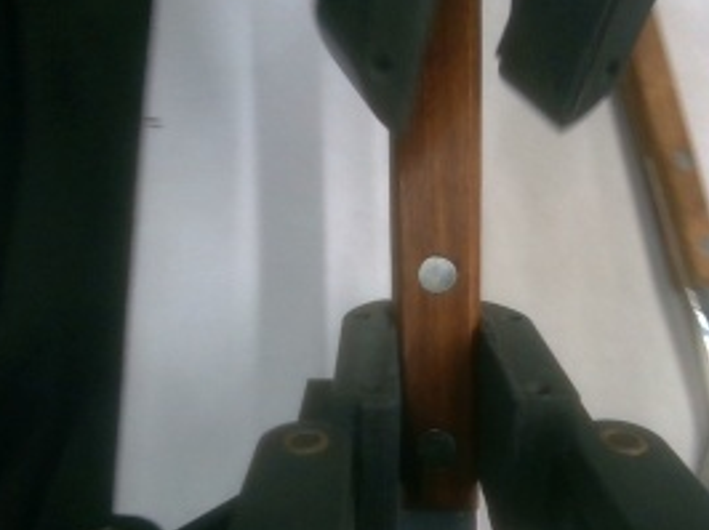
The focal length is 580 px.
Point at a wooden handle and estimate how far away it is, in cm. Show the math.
Pixel: (654, 107)
Endpoints: (644, 162), (691, 149)
Apparent size = √((691 − 644)² + (162 − 149)²) = 49 px
Physical size ≈ 1.4 cm
Distance from the camera = focal length × physical size ÷ apparent size = 580 × 1.4 ÷ 49 = 16.6 cm
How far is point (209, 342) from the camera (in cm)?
12.9
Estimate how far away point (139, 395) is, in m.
0.123
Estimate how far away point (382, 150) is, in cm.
15.3
